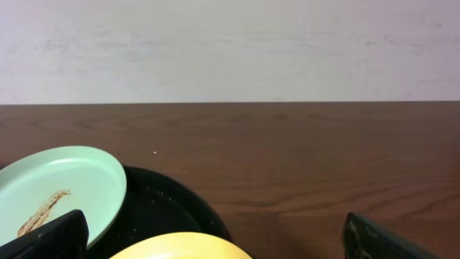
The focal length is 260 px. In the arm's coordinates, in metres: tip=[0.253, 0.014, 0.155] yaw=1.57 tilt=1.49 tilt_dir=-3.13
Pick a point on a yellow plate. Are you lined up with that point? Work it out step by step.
Yellow plate: pixel (177, 257)
Spot straight below the gripper: below the picture
Error right in the picture ≈ -0.044 m
Error up in the picture ≈ 0.095 m
Picture right, in the arm's axes = (cos(yaw), sin(yaw)) = (cos(1.57), sin(1.57)) = (0.001, 1.000)
Picture up, in the arm's axes = (-sin(yaw), cos(yaw)) = (-1.000, 0.001)
Move = error right × picture right + error up × picture up = -0.044 × (0.001, 1.000) + 0.095 × (-1.000, 0.001) = (-0.095, -0.044) m
Target = tip + move = (0.253, 0.014) + (-0.095, -0.044) = (0.158, -0.030) m
Distance to move = √((-0.095)² + (-0.044)²) = 0.105 m
Lined up (within 0.02 m)? 0.105 ≥ 0.02, so no
